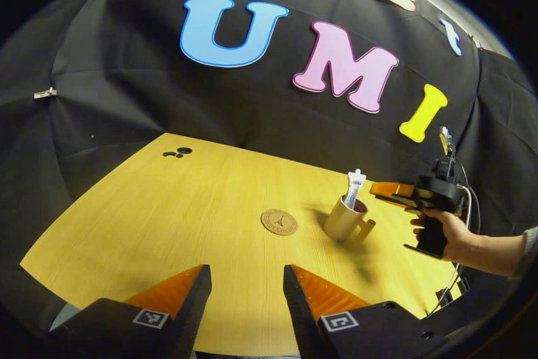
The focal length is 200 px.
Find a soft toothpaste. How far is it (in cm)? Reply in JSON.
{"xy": [354, 188], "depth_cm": 41.9}
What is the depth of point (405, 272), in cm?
36.9
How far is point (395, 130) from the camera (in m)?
0.642
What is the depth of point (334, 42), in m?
0.473
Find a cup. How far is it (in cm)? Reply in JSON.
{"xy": [346, 220], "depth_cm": 41.9}
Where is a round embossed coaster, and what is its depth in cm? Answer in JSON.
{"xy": [279, 222], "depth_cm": 45.9}
